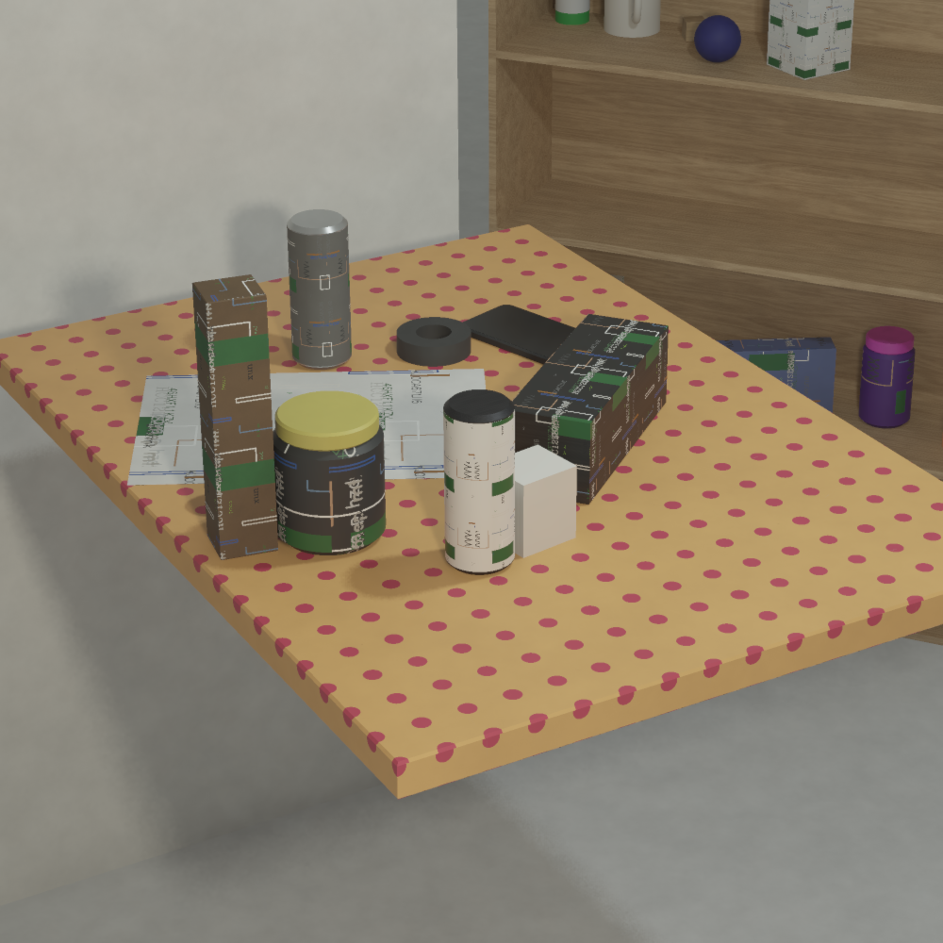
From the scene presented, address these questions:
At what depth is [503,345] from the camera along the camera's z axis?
91.20 inches

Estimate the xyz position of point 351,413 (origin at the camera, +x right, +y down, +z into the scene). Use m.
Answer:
(-0.091, -0.044, 1.962)

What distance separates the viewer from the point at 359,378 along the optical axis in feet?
7.436

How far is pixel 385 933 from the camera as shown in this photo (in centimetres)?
275.9

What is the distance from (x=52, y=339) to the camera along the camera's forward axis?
7.702 feet

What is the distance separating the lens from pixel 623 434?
83.12 inches

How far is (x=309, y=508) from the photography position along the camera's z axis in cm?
195.7

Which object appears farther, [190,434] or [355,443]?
[190,434]

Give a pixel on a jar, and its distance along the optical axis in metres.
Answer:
[329,472], 1.941 metres

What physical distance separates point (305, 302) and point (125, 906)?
0.861m

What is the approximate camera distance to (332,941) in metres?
2.747

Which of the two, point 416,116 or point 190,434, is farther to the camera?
point 416,116

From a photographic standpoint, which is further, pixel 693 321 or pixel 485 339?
pixel 693 321

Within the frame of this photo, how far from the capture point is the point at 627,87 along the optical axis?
333.9 centimetres

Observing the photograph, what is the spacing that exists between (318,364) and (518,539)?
1.241ft

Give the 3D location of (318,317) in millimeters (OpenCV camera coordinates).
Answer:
(-134, -135, 2257)

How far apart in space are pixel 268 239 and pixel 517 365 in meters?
0.454

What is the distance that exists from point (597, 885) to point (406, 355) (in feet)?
2.621
